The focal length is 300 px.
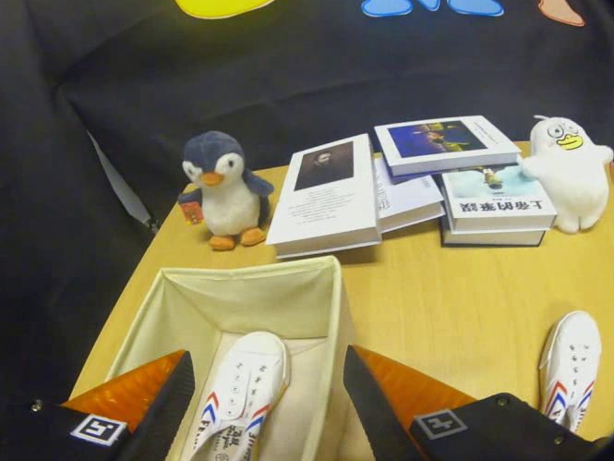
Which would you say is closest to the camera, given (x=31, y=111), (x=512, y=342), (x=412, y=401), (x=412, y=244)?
(x=412, y=401)

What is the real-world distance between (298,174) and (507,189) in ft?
1.201

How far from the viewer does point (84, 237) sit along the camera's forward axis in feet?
2.484

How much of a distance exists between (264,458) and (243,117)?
0.837 metres

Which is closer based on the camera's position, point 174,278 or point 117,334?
point 174,278

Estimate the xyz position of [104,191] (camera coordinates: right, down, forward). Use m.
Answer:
(-0.671, -0.156, 0.846)

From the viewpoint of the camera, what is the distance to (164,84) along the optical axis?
0.680m

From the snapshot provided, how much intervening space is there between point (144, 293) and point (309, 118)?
2.069ft

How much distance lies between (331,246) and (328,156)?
233mm

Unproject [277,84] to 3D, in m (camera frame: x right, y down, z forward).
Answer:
(-0.063, -0.423, 0.681)

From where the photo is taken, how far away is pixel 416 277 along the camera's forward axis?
0.403 meters

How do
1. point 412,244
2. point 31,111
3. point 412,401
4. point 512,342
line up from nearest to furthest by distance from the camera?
point 412,401
point 512,342
point 412,244
point 31,111

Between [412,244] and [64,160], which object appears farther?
[64,160]

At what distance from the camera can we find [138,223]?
0.993 metres

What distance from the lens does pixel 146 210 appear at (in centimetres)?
107.0

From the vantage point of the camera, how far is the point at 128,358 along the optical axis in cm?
23.2

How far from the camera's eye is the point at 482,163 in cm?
43.3

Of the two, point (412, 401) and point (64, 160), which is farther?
point (64, 160)

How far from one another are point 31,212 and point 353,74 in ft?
3.137

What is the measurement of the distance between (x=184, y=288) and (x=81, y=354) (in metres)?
0.754

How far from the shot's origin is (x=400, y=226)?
43.8cm

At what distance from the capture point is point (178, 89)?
0.692m

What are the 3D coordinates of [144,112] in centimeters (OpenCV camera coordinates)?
(-47.1, -41.3, 74.6)
